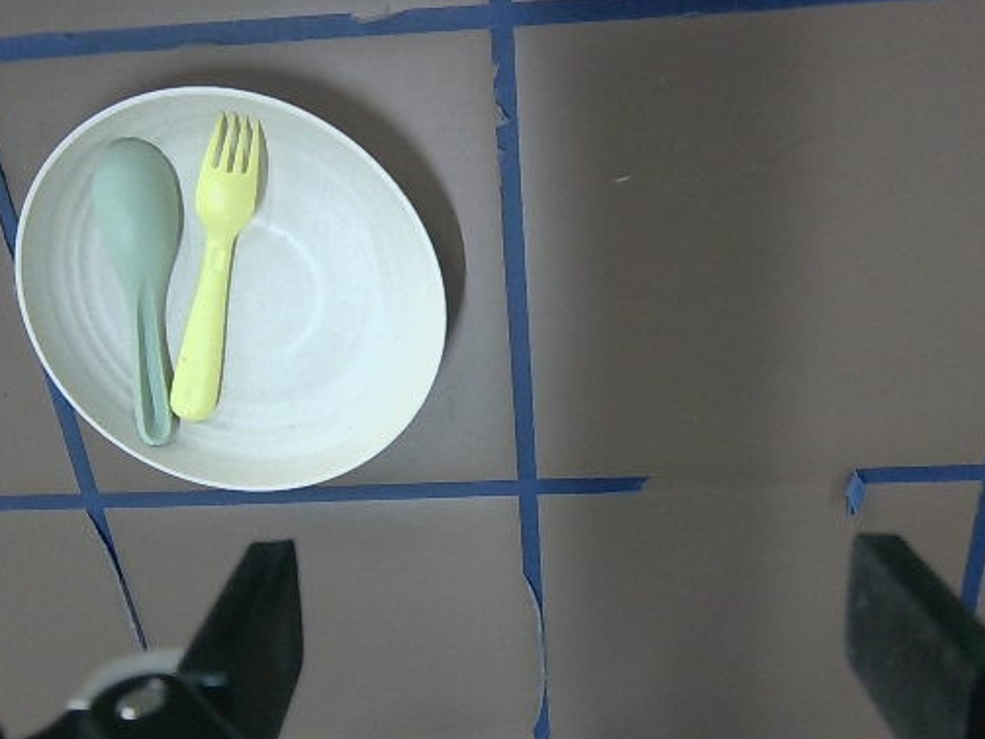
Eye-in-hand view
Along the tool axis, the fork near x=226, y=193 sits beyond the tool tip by 0.26 m.
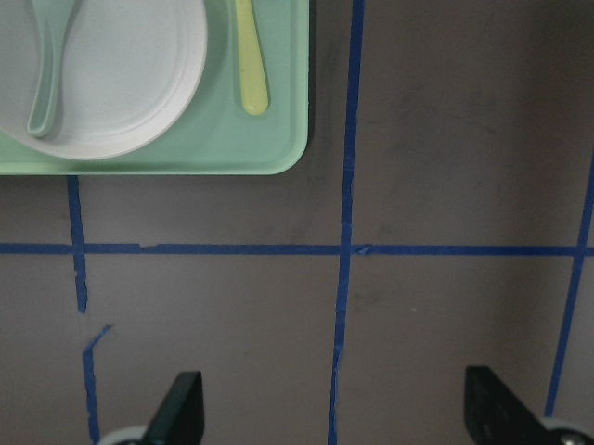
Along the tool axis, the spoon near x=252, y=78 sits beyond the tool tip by 0.22 m.
